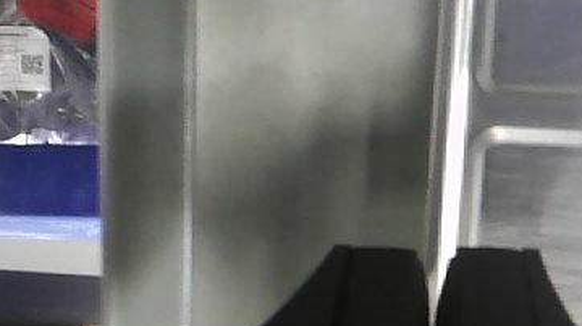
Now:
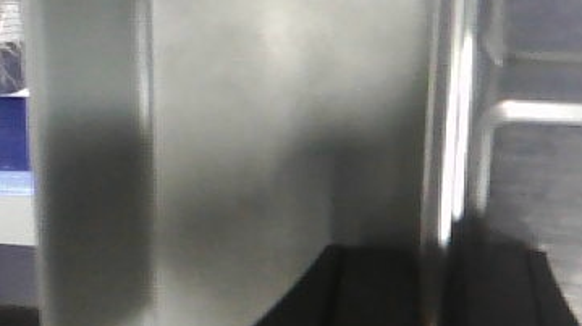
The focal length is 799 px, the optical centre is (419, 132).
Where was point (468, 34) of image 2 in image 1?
[464, 70]
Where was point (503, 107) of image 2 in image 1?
[493, 132]
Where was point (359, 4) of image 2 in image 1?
[371, 45]
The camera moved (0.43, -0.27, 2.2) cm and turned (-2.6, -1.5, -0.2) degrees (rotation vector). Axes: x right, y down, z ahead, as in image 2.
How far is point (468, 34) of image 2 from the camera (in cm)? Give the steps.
Match in image 1: (464, 70)
Lens distortion: small
Corrected for the turn = (464, 70) rotated by (2.6, 1.5, 0.2) degrees = (486, 33)
Parallax in x = 486 - 468 = 18 px
Pixels from centre = 486 - 419 = 67 px
Depth = (focal length * move right - pixels from centre * move ahead) / parallax = (799 * 0.43 - 67 * 2.2) / 18 = (343.57 - 147.4) / 18 = 196.17 / 18 = 10.9 cm
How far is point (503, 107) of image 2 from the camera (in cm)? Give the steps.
Match in image 1: (493, 132)
Lens distortion: small
Corrected for the turn = (493, 132) rotated by (2.6, 1.5, 0.2) degrees = (514, 96)
Parallax in x = 514 - 503 = 11 px
Pixels from centre = 514 - 419 = 95 px
Depth = (focal length * move right - pixels from centre * move ahead) / parallax = (799 * 0.43 - 95 * 2.2) / 11 = (343.57 - 209) / 11 = 134.57 / 11 = 12.2 cm
